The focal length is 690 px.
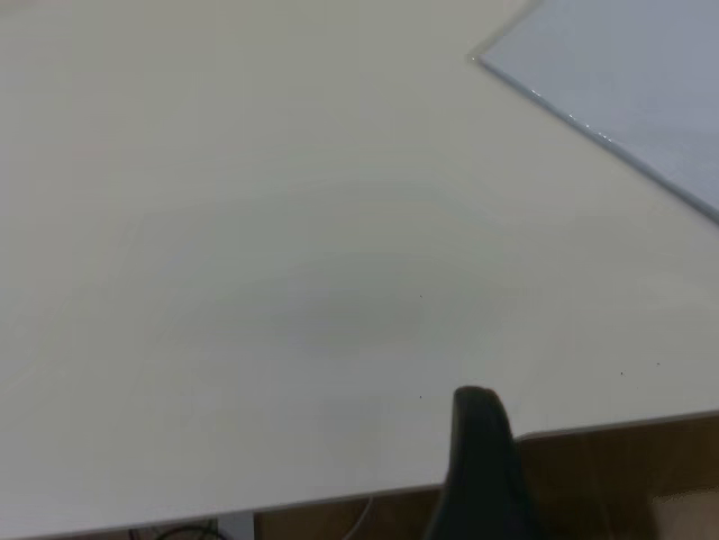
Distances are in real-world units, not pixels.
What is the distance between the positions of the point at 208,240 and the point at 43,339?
13.8 centimetres

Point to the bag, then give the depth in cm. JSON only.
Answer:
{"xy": [629, 83], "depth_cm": 58.7}

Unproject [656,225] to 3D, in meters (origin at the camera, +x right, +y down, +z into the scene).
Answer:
(0.223, -0.041, 0.534)

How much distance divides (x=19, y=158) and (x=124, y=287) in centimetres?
15.5

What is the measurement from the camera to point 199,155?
569 millimetres

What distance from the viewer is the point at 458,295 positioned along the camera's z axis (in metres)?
0.514

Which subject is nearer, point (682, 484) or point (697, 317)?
point (697, 317)

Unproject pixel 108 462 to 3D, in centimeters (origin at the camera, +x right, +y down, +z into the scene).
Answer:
(-17.4, 12.4, 46.8)

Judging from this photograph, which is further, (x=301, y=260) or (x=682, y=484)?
(x=682, y=484)

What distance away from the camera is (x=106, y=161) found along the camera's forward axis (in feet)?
1.861

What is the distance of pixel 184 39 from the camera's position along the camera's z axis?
2.031ft

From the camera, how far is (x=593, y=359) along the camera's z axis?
1.613 feet

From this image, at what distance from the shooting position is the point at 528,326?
0.503m

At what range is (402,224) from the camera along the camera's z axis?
1.769 feet

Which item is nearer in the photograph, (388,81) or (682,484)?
(388,81)

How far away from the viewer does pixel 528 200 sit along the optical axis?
0.546 metres

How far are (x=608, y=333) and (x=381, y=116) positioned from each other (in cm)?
25.3

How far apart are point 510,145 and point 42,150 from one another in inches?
15.18
